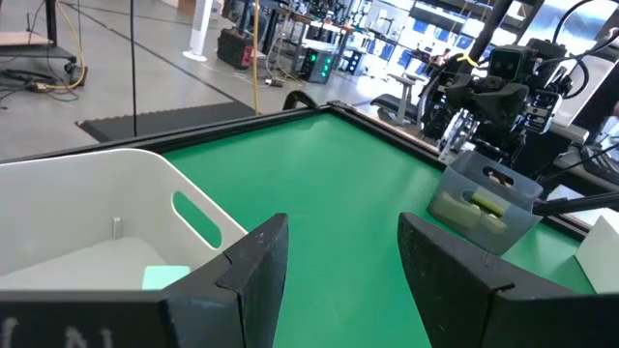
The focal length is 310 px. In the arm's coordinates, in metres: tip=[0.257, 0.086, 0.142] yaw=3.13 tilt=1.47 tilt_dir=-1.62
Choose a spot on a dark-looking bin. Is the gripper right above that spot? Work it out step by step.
Dark-looking bin: at (485, 197)
Spot straight below the gripper: below the picture
Offset right in the picture ≈ 0.263 m
Offset up in the picture ≈ 0.284 m
Picture right, in the arm's axes = (cos(yaw), sin(yaw)) = (cos(3.13), sin(3.13)) = (-1.000, 0.012)
Picture up, in the arm's axes = (-sin(yaw), cos(yaw)) = (-0.012, -1.000)
Move = offset right × picture right + offset up × picture up = 0.263 × (-1.000, 0.012) + 0.284 × (-0.012, -1.000) = (-0.266, -0.281) m
Goal = tip + move = (0.257, 0.086) + (-0.266, -0.281) = (-0.009, -0.195) m
Length of the move = √((-0.266)² + (-0.281)²) = 0.387 m
Lined up (within 0.02 m)? 0.387 ≥ 0.02, so no
